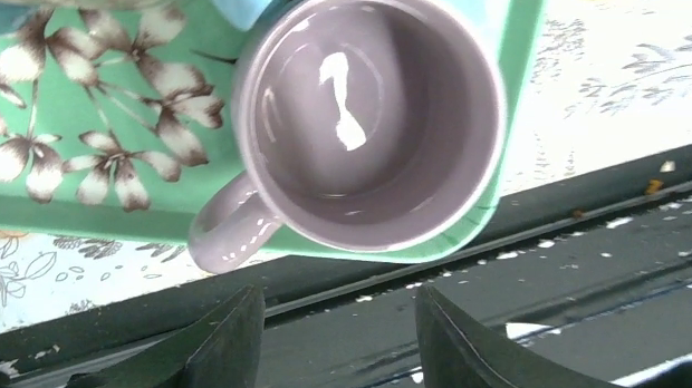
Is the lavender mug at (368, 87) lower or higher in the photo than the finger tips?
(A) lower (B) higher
B
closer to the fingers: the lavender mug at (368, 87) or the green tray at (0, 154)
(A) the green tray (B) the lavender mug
B
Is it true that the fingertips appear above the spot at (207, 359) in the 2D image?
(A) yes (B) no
A
